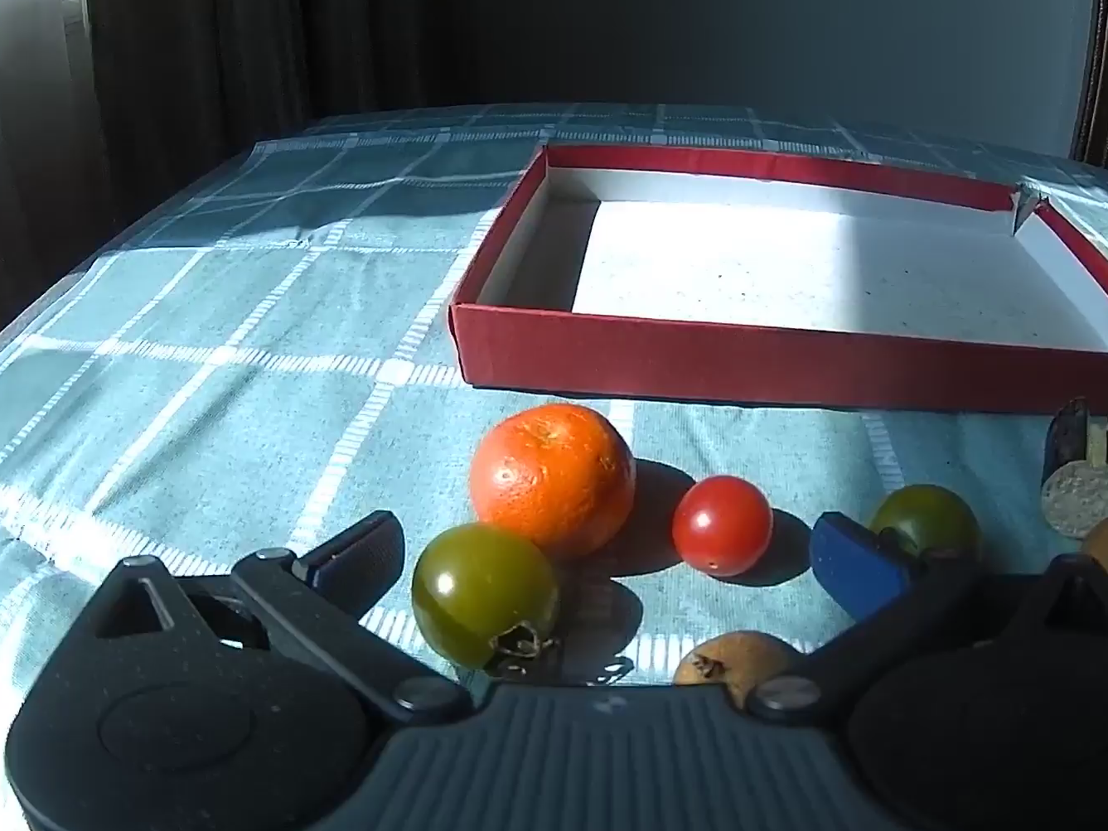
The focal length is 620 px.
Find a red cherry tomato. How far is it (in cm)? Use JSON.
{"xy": [724, 515], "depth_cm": 15.0}
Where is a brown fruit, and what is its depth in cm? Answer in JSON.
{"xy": [742, 658], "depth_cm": 11.1}
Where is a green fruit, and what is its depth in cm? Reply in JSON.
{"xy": [922, 515], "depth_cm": 13.8}
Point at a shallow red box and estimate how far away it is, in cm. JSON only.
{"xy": [627, 268], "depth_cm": 29.1}
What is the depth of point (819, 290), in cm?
27.8
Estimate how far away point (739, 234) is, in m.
0.32
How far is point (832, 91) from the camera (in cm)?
102.8
